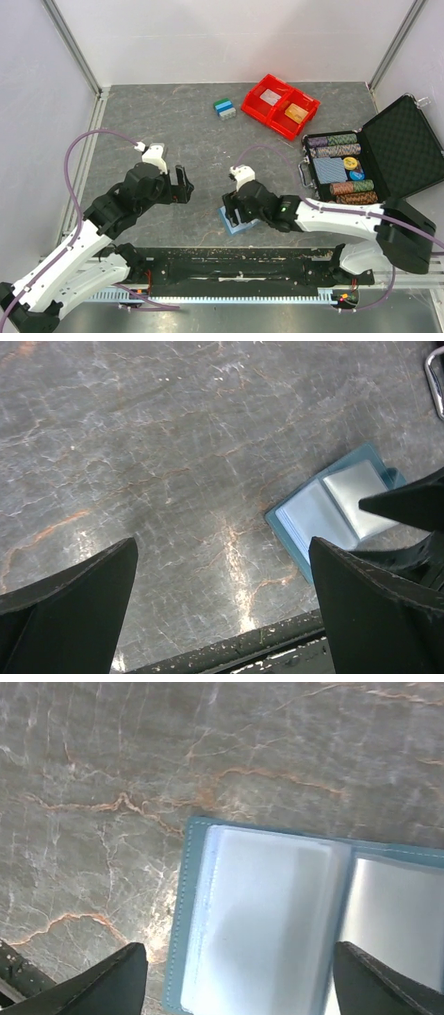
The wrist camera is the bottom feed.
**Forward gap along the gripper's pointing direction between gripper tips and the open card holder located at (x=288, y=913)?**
About 37 mm.

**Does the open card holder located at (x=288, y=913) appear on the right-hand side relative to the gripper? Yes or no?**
Yes.

